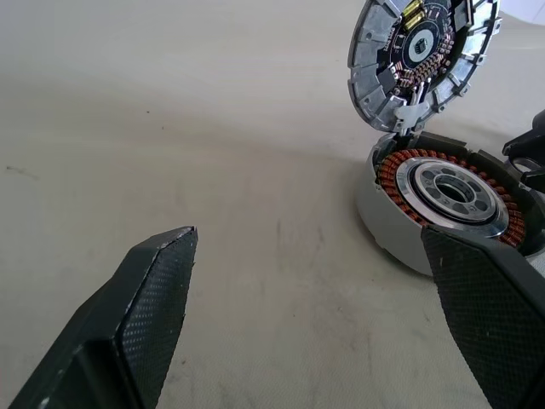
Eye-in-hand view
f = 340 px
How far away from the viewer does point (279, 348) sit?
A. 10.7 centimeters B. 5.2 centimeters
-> A. 10.7 centimeters
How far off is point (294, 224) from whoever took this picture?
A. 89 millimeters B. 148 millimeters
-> B. 148 millimeters
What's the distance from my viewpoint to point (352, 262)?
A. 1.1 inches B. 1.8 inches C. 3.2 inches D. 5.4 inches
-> D. 5.4 inches
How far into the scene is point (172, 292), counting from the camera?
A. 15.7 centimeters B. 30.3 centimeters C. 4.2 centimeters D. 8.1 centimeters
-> D. 8.1 centimeters
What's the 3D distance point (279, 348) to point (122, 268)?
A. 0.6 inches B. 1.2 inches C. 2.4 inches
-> C. 2.4 inches
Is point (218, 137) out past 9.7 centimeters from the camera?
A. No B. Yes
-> B. Yes
